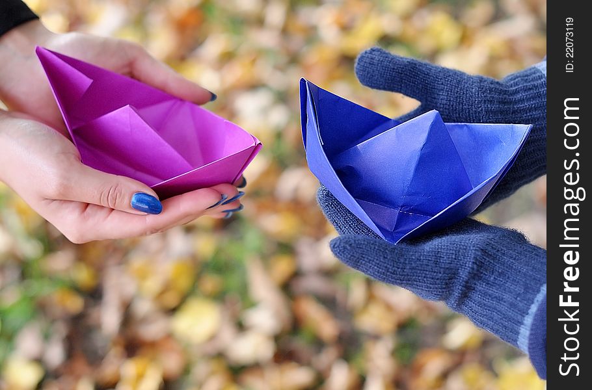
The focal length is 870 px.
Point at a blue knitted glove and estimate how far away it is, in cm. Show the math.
Location: (458, 273)
Edges: (320, 203), (544, 308)
Size in pixels = √((544 − 320)² + (308 − 203)²) = 247 px
True size ≈ 12.8 cm
Distance from the camera = focal length × true size / size in pixels = 870 × 12.8 / 247 = 45.1 cm
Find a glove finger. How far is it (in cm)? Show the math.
Location: (402, 263)
Edges: (330, 246), (457, 273)
Size in pixels = √((457 − 330)² + (273 − 246)²) = 130 px
True size ≈ 6.7 cm
Distance from the camera = focal length × true size / size in pixels = 870 × 6.7 / 130 = 44.8 cm
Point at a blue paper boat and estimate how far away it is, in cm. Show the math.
Location: (403, 162)
Edges: (306, 145), (499, 180)
Size in pixels = √((499 − 306)² + (180 − 145)²) = 196 px
True size ≈ 10.7 cm
Distance from the camera = focal length × true size / size in pixels = 870 × 10.7 / 196 = 47.5 cm
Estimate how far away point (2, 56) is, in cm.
56.3
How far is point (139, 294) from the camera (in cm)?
64.0
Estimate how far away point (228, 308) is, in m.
0.635
